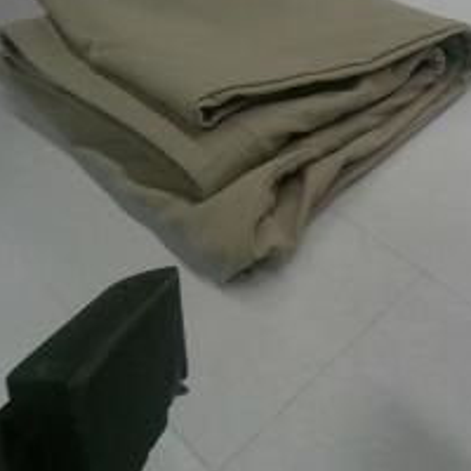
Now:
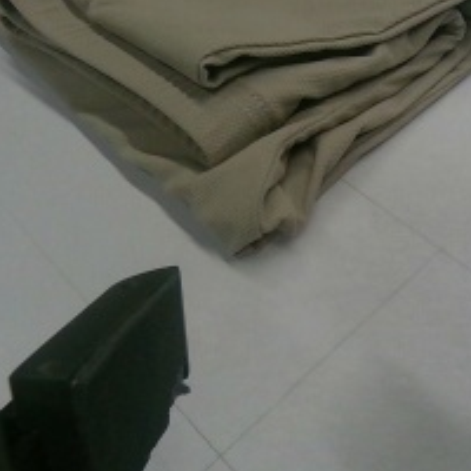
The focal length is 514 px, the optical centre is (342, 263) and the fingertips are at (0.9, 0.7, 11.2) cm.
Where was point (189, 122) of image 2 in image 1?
[184, 157]
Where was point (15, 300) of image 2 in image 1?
[12, 323]
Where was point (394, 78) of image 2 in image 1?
[378, 111]
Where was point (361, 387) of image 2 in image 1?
[349, 406]
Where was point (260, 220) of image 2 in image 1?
[251, 248]
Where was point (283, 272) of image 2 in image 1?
[274, 296]
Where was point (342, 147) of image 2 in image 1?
[329, 176]
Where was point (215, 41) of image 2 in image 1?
[210, 82]
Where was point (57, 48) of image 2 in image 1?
[58, 86]
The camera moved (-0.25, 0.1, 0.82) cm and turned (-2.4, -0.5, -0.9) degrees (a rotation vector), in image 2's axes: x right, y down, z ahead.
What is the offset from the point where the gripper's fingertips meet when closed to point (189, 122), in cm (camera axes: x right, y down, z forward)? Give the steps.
Same point in image 1: (184, 157)
Lens distortion: small
With the camera's turn undone = (184, 157) rotated by (2.4, 0.5, 0.9) degrees = (189, 132)
Parallax in y = 132 - 122 = 10 px
Pixels from centre = 132 - 263 = -131 px
Depth = (focal length * move down - pixels from centre * move ahead) / parallax = (514 * 0.1 - (-131) * 0.82) / 10 = (51.4 - (-107.42)) / 10 = 158.82 / 10 = 15.9 cm
Right of the camera = (x - centre x) * depth / focal length = (189 - 342) * 15.9 / 514 = -4.7 cm
Down from the camera = (y - centre y) * depth / focal length = (122 - 263) * 15.9 / 514 = -4.4 cm
From the fingertips = (right, down, depth) - fingertips = (-4.7, -4.4, 15.9) - (0.9, 0.7, 11.2) = (-5.6, -5.1, 4.7) cm
Between the fingers? no
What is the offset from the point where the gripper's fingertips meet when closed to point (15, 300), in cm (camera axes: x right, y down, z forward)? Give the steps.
Same point in image 1: (12, 323)
Lens distortion: small
With the camera's turn undone = (12, 323) rotated by (2.4, 0.5, 0.9) degrees = (19, 296)
Parallax in x = 19 - 15 = 4 px, too small to triangulate
Depth by eye: about 16.1 cm
Right of the camera: about -10.4 cm
Down from the camera: about 1.2 cm
From the fingertips = (right, down, depth) - fingertips = (-10.4, 1.2, 16.1) - (0.9, 0.7, 11.2) = (-11.3, 0.5, 4.9) cm
Between the fingers? no
